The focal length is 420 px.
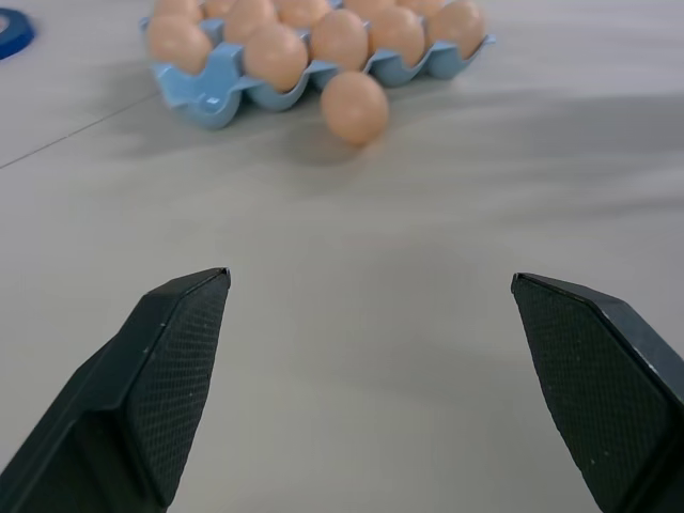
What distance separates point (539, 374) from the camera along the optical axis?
9.1 cm

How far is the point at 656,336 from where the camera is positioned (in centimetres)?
6.7

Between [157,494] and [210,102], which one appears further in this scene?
[210,102]

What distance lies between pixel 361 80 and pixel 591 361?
0.681 ft

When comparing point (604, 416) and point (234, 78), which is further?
point (234, 78)

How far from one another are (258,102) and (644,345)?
0.824 feet

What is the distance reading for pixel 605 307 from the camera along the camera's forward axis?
0.073 meters

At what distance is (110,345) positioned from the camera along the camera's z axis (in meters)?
0.065

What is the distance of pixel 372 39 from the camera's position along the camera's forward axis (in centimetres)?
27.3

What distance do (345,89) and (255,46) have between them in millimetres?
64

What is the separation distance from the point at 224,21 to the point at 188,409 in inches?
10.69

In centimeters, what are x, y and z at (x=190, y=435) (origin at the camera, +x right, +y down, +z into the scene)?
(-2.8, 3.3, 7.8)

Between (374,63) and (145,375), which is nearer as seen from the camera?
(145,375)

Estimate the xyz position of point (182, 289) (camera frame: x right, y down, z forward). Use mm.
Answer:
(-30, 6, 79)

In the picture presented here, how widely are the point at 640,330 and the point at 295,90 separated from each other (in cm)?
23.5

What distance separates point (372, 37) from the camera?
273 mm

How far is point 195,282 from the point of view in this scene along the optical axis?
86mm

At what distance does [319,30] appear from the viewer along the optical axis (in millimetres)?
261

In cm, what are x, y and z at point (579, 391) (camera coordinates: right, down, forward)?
(4.3, 2.4, 7.5)

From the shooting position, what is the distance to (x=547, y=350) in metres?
0.087
